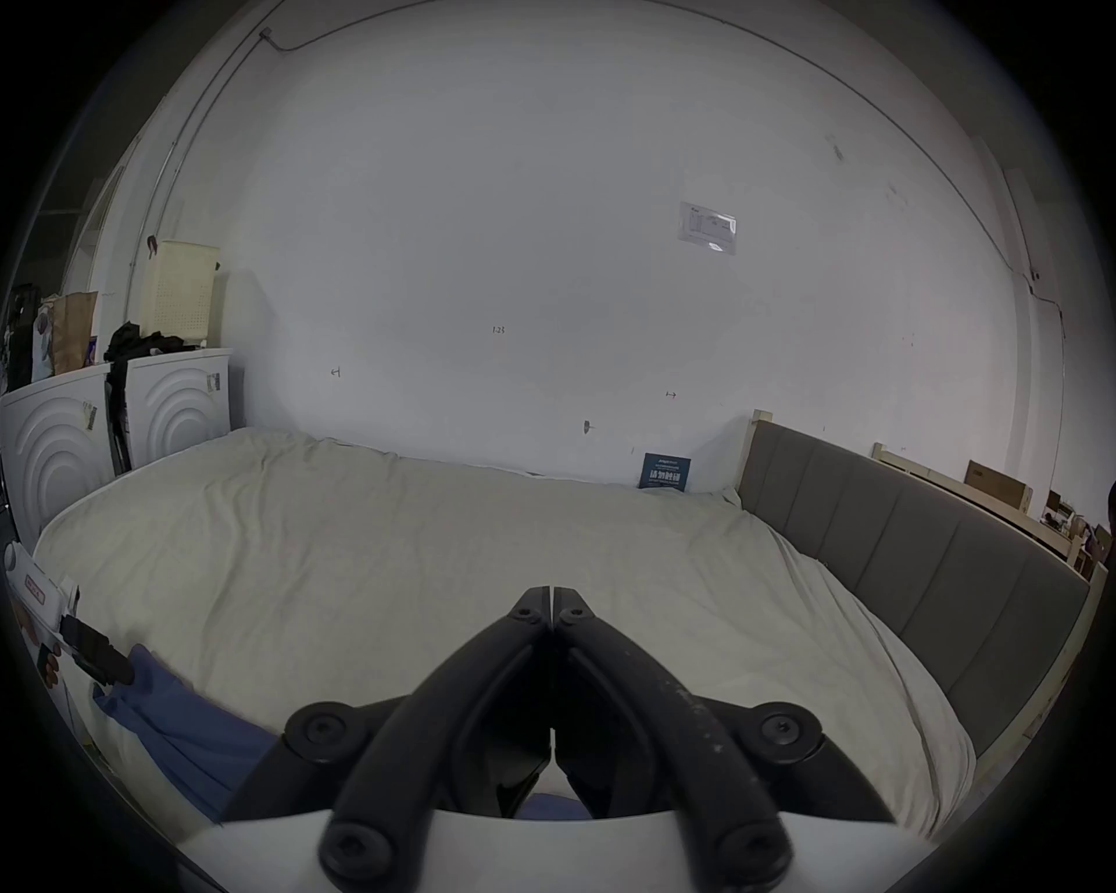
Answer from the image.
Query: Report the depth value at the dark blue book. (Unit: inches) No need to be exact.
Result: ~45 inches
